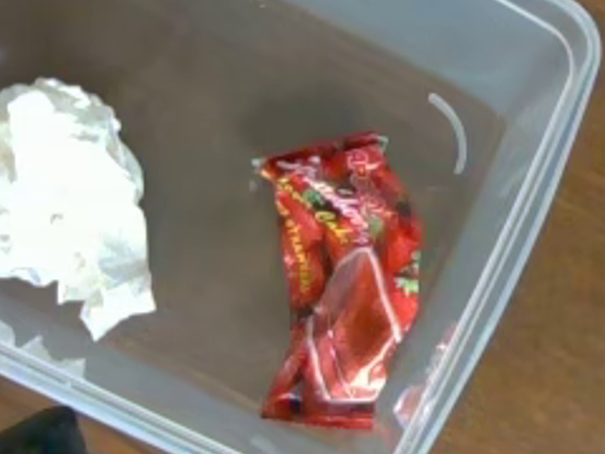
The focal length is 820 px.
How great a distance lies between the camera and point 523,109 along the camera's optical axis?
0.326 meters

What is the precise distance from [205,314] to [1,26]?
149mm

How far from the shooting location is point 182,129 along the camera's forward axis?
1.200 ft

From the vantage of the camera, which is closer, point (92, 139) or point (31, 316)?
point (92, 139)

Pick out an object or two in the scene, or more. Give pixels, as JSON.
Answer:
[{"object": "clear tub", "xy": [555, 44]}]

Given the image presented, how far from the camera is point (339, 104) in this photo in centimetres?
36.7

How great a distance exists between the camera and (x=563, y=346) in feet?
1.137

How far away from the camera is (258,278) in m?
0.355

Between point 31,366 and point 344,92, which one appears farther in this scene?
point 344,92

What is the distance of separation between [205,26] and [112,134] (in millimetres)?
81

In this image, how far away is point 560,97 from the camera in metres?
0.264

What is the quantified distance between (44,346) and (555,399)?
0.203m

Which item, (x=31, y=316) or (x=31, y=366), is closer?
(x=31, y=366)

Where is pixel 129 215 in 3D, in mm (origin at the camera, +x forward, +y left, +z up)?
(319, 60, 5)

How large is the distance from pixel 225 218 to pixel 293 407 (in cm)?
8.5

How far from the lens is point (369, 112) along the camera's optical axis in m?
0.365

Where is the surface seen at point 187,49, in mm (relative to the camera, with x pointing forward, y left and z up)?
(372, 48, 78)

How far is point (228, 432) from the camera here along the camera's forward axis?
320mm
